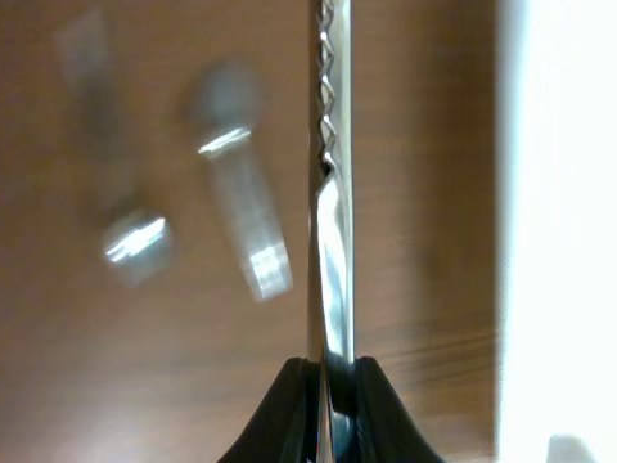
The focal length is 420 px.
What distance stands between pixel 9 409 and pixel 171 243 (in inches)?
5.35

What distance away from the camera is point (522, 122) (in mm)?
237

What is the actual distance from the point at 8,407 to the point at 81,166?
0.147m

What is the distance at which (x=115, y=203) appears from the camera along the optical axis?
23.3cm

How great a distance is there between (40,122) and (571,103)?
11.61 inches

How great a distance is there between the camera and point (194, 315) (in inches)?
9.67

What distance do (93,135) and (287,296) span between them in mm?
136

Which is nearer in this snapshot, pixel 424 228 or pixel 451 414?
pixel 424 228

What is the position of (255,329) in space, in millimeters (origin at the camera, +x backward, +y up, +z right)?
(-249, -58, -31)

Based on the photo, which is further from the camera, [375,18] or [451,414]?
[451,414]

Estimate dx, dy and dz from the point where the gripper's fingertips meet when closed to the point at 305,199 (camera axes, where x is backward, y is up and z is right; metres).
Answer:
(-0.142, 0.052, -0.007)

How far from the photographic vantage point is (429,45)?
228mm

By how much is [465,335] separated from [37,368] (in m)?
0.254

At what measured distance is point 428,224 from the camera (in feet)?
0.805

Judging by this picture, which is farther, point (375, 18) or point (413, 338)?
point (413, 338)

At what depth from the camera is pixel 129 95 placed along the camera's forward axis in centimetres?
22.4

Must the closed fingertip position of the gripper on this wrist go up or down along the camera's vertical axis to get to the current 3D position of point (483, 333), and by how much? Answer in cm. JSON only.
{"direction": "down", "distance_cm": 3.1}

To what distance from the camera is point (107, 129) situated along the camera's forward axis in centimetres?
22.6

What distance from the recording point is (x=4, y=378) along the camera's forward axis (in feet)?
0.808

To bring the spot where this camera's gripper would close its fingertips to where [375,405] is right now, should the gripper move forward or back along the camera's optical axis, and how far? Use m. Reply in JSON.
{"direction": "back", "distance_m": 0.027}

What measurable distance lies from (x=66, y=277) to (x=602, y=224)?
1.047 feet

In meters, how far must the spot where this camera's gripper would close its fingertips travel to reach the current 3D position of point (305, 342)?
0.161

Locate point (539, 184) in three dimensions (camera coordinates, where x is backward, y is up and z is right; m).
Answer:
(-0.244, 0.028, 0.140)

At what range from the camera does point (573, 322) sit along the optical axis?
0.258 meters

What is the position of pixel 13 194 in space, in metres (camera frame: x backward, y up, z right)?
(-0.230, 0.019, -0.156)
